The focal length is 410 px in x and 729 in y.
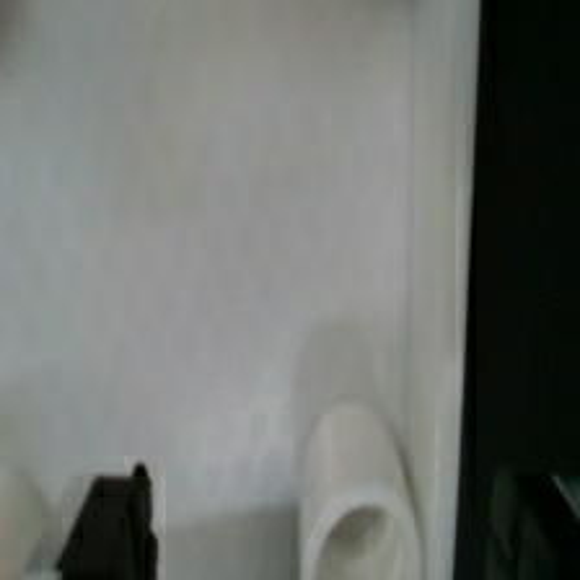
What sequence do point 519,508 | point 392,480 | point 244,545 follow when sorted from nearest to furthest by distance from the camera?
point 519,508
point 392,480
point 244,545

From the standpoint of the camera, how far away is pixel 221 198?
0.121 m

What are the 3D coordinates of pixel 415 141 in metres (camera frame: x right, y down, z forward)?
(0.036, -0.024, 0.123)

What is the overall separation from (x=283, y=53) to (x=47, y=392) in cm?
9.3

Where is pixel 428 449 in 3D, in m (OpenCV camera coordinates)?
(0.040, 0.028, 0.123)

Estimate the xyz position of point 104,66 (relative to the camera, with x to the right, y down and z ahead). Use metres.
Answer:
(-0.052, -0.034, 0.113)

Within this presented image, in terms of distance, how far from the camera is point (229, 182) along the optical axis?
0.396 feet

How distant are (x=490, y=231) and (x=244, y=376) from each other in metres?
0.082

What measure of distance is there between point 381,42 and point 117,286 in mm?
88

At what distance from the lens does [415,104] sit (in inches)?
4.76

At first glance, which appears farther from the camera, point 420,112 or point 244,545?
point 244,545

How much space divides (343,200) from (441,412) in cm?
4.5

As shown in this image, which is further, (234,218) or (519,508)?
(234,218)

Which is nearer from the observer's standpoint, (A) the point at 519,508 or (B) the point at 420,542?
(A) the point at 519,508

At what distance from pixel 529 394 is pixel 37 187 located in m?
0.159

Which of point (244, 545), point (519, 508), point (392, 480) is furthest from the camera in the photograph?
point (244, 545)

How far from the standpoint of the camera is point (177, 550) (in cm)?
14.1

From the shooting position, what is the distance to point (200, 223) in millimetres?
122

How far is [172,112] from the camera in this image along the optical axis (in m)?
0.116

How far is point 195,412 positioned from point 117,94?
0.193 ft

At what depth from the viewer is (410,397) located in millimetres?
132

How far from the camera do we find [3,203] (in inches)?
4.63

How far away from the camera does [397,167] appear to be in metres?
0.124
